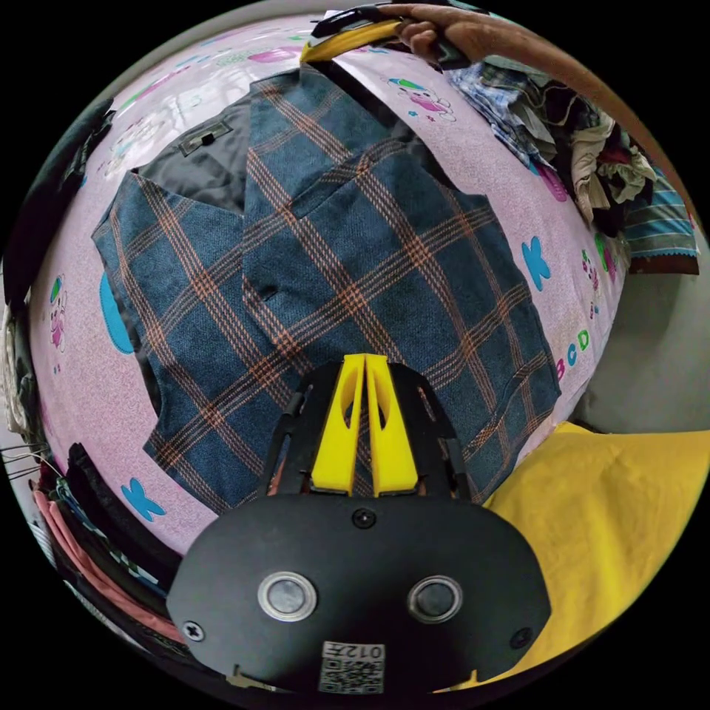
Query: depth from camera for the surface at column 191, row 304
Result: approximately 14.2 centimetres
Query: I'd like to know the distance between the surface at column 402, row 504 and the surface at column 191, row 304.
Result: approximately 20.3 centimetres
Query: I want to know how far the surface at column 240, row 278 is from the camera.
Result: approximately 14.9 centimetres
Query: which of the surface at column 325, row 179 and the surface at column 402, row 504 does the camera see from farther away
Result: the surface at column 325, row 179
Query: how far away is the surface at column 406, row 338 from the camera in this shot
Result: approximately 16.9 centimetres
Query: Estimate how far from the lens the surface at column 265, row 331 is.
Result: approximately 15.7 centimetres
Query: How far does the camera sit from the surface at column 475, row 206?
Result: approximately 17.8 centimetres
